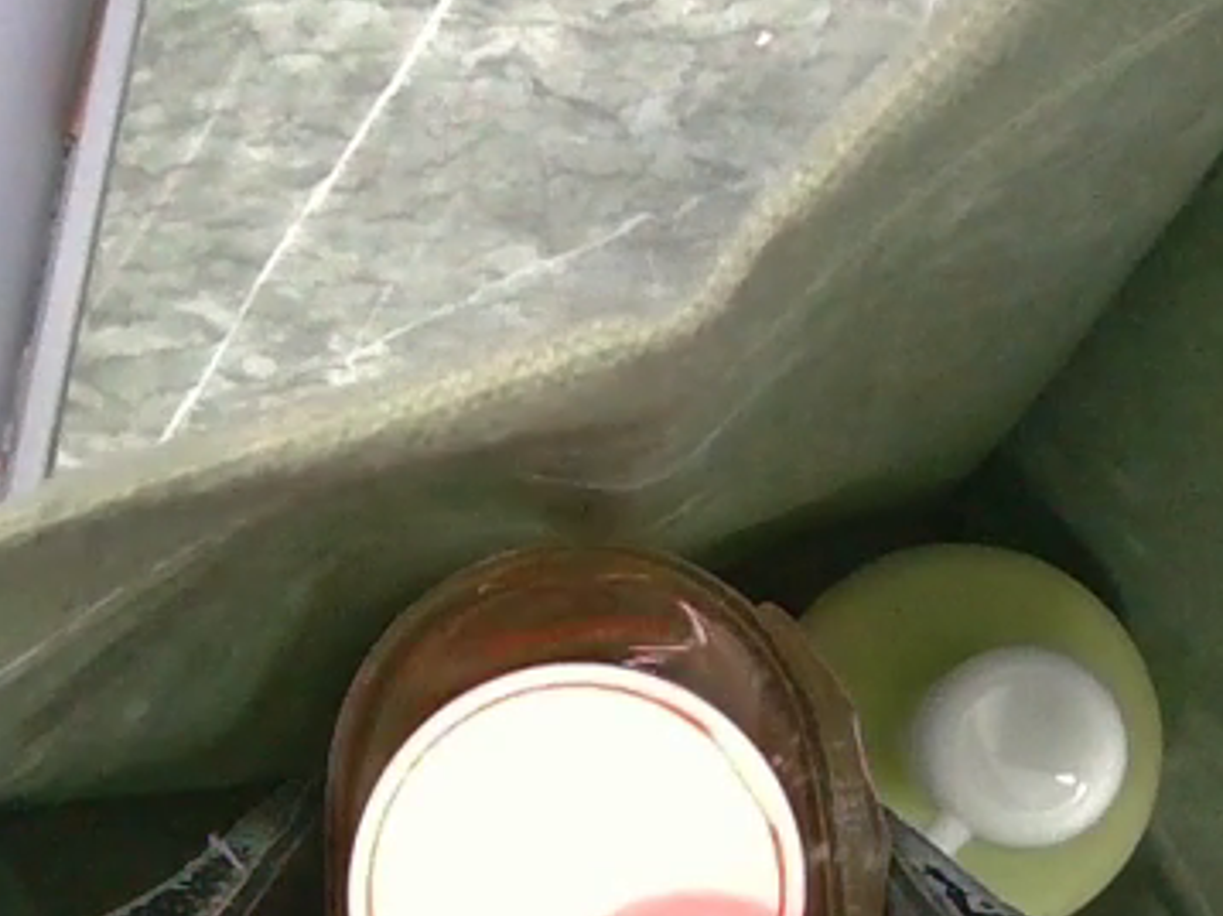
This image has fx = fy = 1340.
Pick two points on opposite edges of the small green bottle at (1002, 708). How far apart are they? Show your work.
Actual size: about 6.9 cm
Opposite edges: (930, 548), (1089, 901)
Size in the image = sqrt((1089 - 930)^2 + (901 - 548)^2) = 387 px
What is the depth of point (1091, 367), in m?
0.235
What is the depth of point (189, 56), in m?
0.391
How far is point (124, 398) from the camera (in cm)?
38.7
